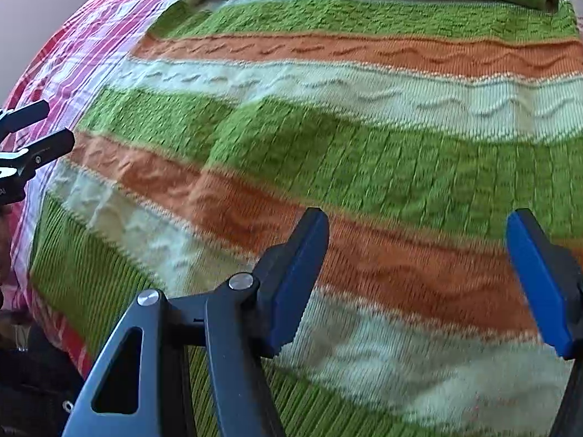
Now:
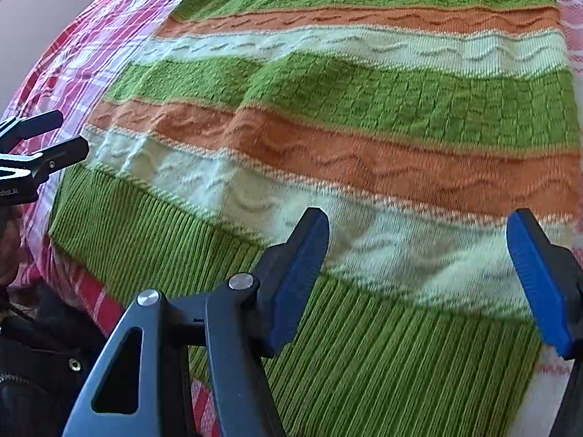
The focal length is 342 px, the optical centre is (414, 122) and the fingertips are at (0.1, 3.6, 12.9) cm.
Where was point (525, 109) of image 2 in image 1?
[543, 187]
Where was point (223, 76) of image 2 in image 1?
[189, 122]
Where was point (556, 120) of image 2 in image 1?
[581, 206]
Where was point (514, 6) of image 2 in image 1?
[531, 38]
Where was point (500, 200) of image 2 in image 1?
[508, 311]
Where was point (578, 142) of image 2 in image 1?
out of view
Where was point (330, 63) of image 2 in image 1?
[308, 117]
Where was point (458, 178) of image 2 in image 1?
[459, 282]
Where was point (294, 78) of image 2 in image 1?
[264, 136]
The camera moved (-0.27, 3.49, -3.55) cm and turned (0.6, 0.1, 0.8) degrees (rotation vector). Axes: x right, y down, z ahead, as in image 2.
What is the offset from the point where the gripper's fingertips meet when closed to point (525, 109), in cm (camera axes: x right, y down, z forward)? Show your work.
Match in image 1: (543, 187)
Lens distortion: small
With the camera's turn undone = (543, 187) rotated by (-0.6, -0.1, -0.8) degrees = (543, 189)
Parallax in y = 189 - 109 = 80 px
Pixels from centre = 189 - 122 = 67 px
Depth = (focal length * move down - pixels from centre * move ahead) / parallax = (342 * 3.49 - 67 * (-3.55)) / 80 = (1193.58 - (-237.85)) / 80 = 1431.43 / 80 = 17.9 cm
Right of the camera ~ 6.0 cm
Down from the camera ~ -0.7 cm
Offset = (right, down, depth) - fingertips = (6.0, -0.7, 17.9) - (0.1, 3.6, 12.9) = (5.9, -4.3, 5.0) cm
If I closed now, would that point be between the fingertips? no
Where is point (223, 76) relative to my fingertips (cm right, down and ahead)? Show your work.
Match in image 1: (189, 122)
Lens distortion: too large to triangulate
Depth by eye ~ 20.8 cm
Right of the camera ~ -13.3 cm
Down from the camera ~ -3.2 cm
Offset = (right, down, depth) - fingertips = (-13.3, -3.2, 20.8) - (0.1, 3.6, 12.9) = (-13.4, -6.8, 7.9) cm
If I closed now, would that point be between the fingertips? no
